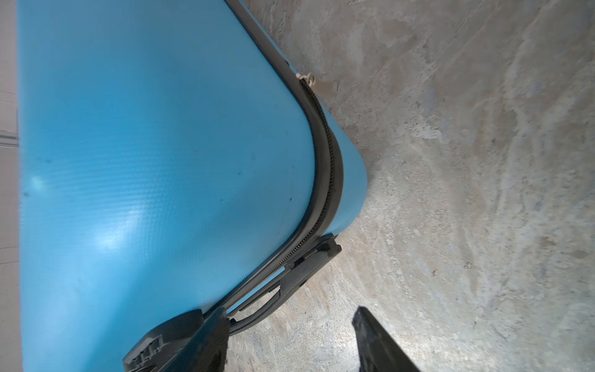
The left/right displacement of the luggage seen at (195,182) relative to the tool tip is 1.1 in to the left.
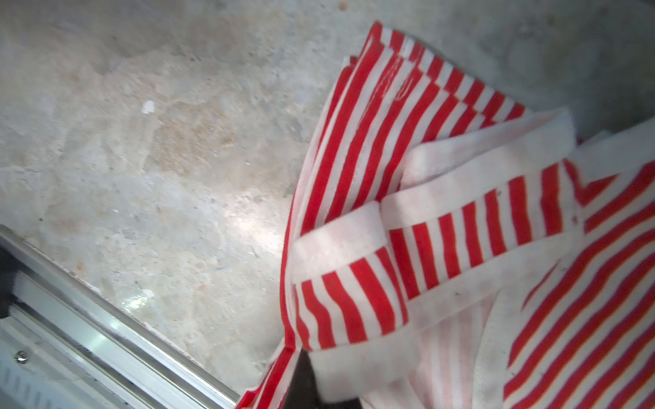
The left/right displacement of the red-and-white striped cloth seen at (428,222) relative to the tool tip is 2.1 in to the right.
